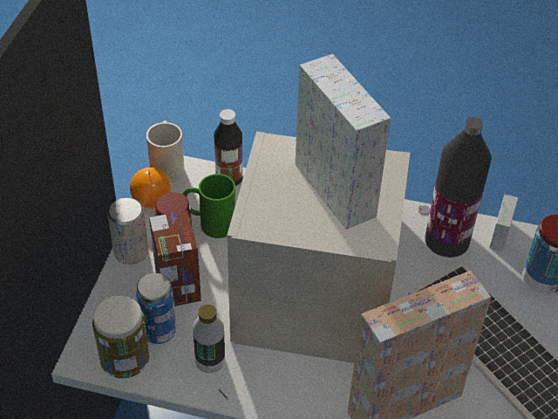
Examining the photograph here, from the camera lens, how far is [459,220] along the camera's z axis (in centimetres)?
178.9

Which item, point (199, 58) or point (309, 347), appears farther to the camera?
point (199, 58)

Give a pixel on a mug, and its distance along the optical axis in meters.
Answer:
(214, 209), 1.826 meters

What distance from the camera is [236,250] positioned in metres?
1.530

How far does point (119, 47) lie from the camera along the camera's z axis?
3603mm

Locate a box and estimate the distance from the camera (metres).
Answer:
[418,350], 1.465 metres

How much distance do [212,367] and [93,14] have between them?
7.821 ft

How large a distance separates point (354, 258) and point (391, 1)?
2527 mm

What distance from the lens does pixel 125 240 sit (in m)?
1.783

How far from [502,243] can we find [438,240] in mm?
128

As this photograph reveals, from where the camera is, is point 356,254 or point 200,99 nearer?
point 356,254

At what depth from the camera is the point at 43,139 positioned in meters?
1.748

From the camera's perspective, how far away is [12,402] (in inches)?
72.93

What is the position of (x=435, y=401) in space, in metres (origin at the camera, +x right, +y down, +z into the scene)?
(0.263, 0.323, 1.627)

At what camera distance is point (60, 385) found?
209.9 cm

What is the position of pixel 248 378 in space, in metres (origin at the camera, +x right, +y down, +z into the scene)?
(-0.054, 0.292, 1.676)

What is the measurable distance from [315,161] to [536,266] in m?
0.508

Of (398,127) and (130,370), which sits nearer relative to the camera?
(130,370)

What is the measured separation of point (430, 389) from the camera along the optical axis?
1583 mm
